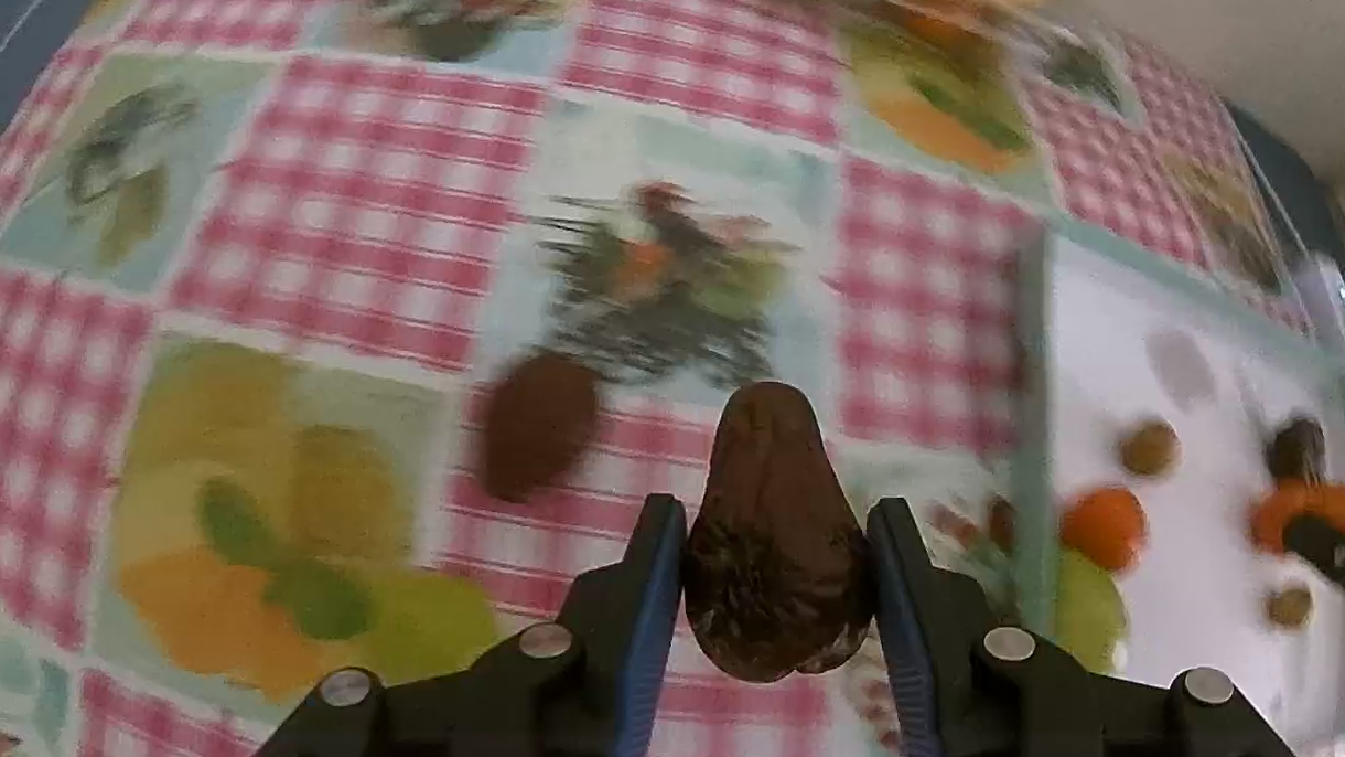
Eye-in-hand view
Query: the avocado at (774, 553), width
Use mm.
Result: 29 millimeters
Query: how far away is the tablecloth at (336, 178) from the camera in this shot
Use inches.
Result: 8.1 inches
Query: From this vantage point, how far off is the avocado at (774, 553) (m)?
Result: 0.103 meters
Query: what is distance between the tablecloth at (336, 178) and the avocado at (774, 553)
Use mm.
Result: 208 millimeters
